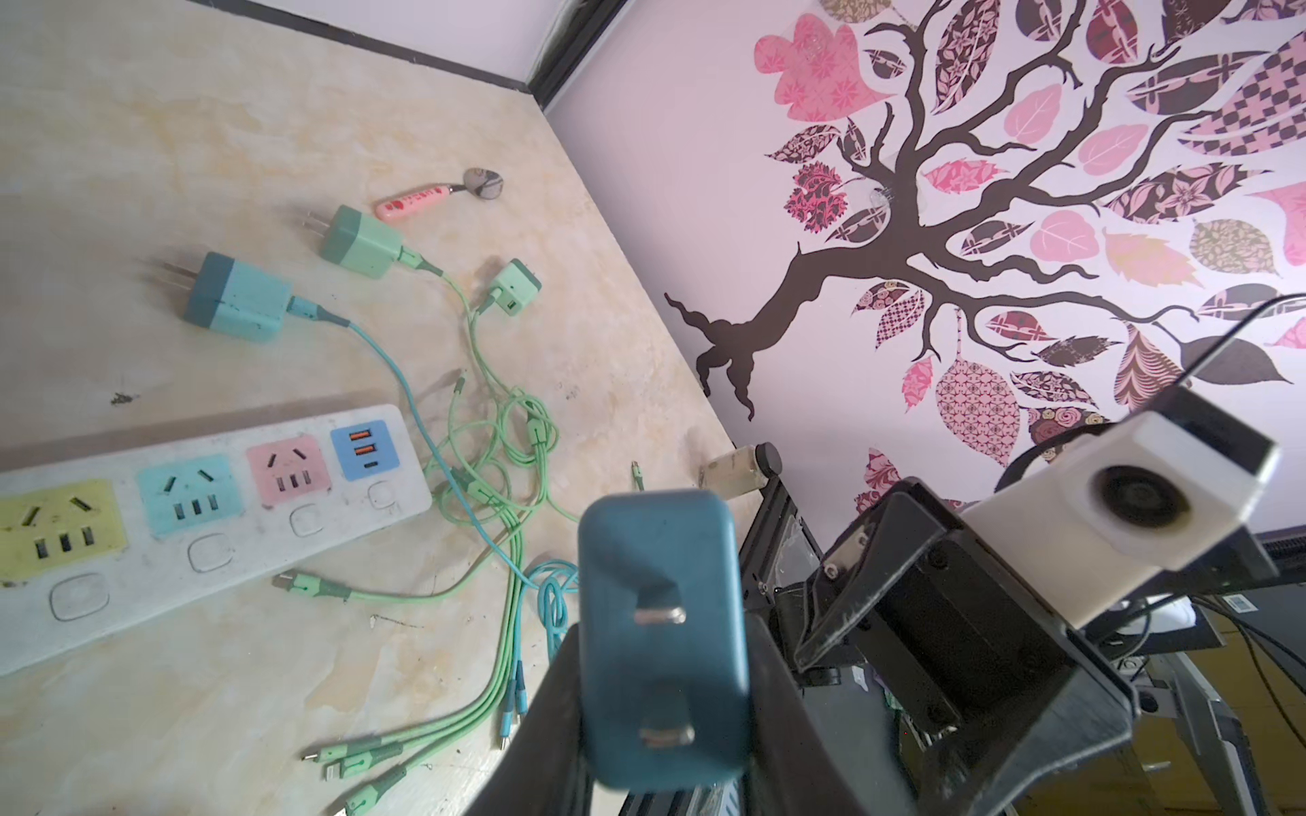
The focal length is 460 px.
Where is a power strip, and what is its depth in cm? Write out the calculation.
Pixel: (248, 566)
Edges: (162, 442), (218, 591)
Size in pixels = sqrt((218 - 162)^2 + (591 - 442)^2) = 159 px
Actual size: about 7.8 cm
Depth = focal length * actual size / size in pixels = 460 * 7.8 / 159 = 22.6 cm
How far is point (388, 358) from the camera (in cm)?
36.9
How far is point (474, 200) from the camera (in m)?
0.52
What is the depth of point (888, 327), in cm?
68.7
